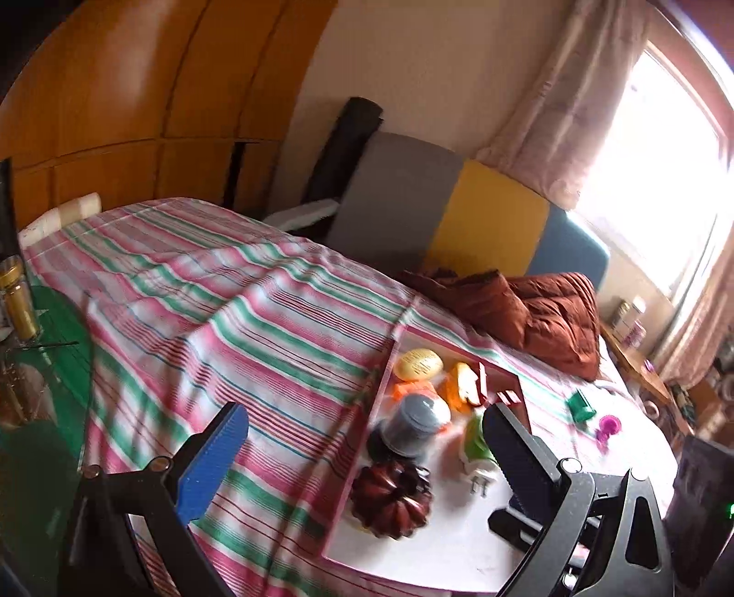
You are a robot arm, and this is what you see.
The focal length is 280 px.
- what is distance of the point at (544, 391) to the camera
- approximately 41.6 centimeters
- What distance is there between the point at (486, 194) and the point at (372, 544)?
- approximately 106.4 centimeters
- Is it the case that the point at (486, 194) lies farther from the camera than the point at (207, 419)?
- yes
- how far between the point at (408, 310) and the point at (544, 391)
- approximately 28.8 centimeters
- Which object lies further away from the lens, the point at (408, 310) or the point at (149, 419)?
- the point at (408, 310)
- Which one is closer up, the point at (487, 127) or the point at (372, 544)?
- the point at (372, 544)
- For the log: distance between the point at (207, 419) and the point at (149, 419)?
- approximately 5.4 centimeters
